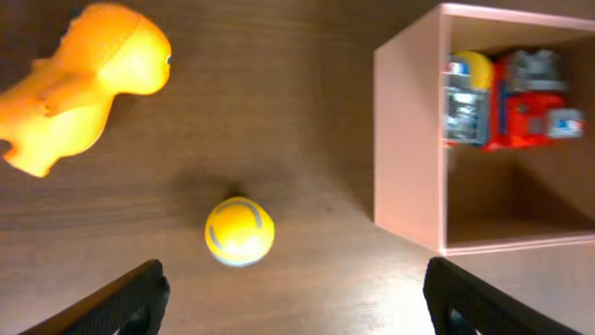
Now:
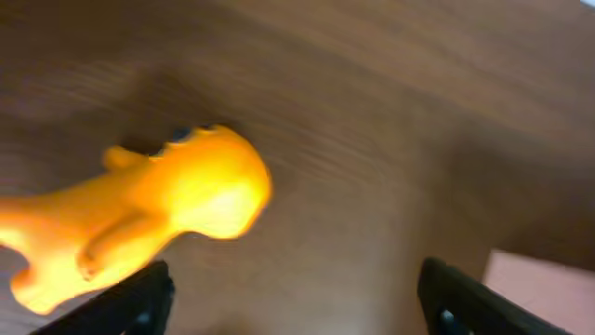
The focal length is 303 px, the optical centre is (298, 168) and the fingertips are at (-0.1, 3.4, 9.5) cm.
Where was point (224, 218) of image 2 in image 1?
[143, 72]
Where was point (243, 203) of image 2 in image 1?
[149, 54]
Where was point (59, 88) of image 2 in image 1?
out of view
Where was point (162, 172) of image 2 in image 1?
[74, 44]
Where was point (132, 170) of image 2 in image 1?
[52, 53]
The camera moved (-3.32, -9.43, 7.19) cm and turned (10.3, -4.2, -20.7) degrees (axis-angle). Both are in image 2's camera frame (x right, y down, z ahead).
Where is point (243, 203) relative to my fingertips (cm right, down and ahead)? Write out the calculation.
Match in image 1: (149, 54)
Lens distortion: small
With the camera's turn undone = (149, 54) rotated by (-10.3, 4.2, 20.7) degrees = (219, 77)
Shift in y = 77 - 203 = -126 px
Pixels from centre = 77 - 168 = -91 px
Depth = (focal length · move down - pixels from centre · move ahead) / shift = (303 · (-9.43) - (-91) · 7.19) / (-126) = (-2857.29 - (-654.29)) / (-126) = -2203 / (-126) = 17.5 cm
Right of the camera = (x - centre x) · depth / focal length = (243 - 298) · 17.5 / 303 = -3.2 cm
Down from the camera = (y - centre y) · depth / focal length = (203 - 168) · 17.5 / 303 = 2.0 cm
Offset = (right, down, depth) - fingertips = (-3.2, 2.0, 17.5) - (-0.1, 3.4, 9.5) = (-3.1, -1.4, 8.0) cm
Between the fingers? no
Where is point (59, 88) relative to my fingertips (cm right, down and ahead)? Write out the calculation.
Match in image 1: out of view, so can't triangulate
Depth ≈ 21.0 cm
Right of the camera ≈ -16.8 cm
Down from the camera ≈ -5.6 cm
Offset = (right, down, depth) - fingertips = (-16.8, -5.6, 21.0) - (-0.1, 3.4, 9.5) = (-16.7, -9.0, 11.5) cm
Between the fingers? no
